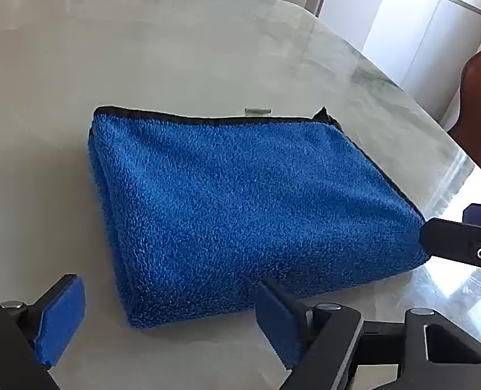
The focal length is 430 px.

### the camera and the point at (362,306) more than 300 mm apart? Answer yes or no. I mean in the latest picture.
No

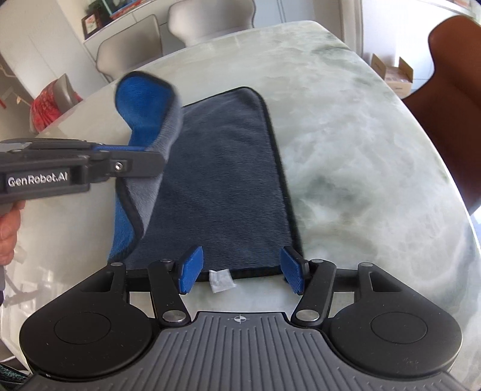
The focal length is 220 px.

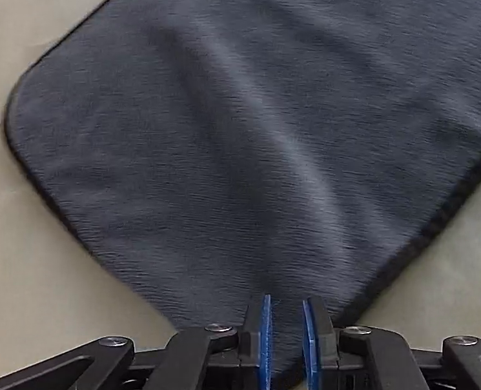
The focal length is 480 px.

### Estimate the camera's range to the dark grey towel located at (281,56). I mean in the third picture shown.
It's 257 mm away.

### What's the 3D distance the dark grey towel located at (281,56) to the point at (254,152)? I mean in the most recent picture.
That's roughly 61 mm.

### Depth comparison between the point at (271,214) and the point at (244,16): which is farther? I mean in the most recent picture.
It would be the point at (244,16).

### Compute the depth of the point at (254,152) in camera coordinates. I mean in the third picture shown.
That's 236 mm.

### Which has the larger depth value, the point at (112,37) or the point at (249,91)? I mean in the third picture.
It would be the point at (112,37).

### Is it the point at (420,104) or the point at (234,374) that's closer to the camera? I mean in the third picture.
The nearer one is the point at (234,374).

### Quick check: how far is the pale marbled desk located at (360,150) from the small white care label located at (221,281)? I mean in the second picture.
Around 202 mm.

